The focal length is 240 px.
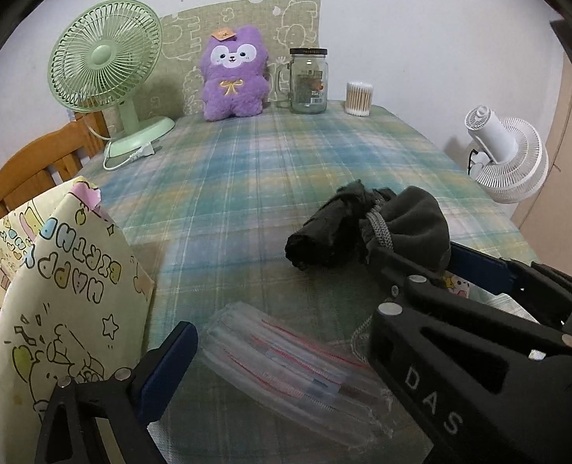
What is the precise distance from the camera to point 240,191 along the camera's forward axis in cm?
23.8

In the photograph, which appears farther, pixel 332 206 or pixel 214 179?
pixel 214 179

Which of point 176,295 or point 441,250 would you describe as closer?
point 441,250

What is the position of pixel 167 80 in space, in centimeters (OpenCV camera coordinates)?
(-28.1, -36.9, 43.9)

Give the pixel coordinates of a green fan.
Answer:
[105, 71]

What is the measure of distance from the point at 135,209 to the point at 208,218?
10.1cm

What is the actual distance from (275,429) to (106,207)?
0.302m

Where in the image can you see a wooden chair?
[44,165]

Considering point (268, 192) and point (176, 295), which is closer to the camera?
point (176, 295)

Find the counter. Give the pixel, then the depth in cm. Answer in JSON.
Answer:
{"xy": [291, 170], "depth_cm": 26.5}

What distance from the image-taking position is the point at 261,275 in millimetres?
162

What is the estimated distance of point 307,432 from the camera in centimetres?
8.8

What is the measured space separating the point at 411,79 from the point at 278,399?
71.0 centimetres

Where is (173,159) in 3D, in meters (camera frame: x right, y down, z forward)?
(-0.164, -0.109, 0.315)

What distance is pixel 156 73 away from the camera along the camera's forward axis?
1.374 ft

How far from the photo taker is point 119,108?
0.364m

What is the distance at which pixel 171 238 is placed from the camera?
19.3cm

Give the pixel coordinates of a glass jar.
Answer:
[308, 81]

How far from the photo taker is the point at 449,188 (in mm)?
245

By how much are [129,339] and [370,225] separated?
0.513ft

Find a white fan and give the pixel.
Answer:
[506,155]

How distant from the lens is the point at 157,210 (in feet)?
0.737
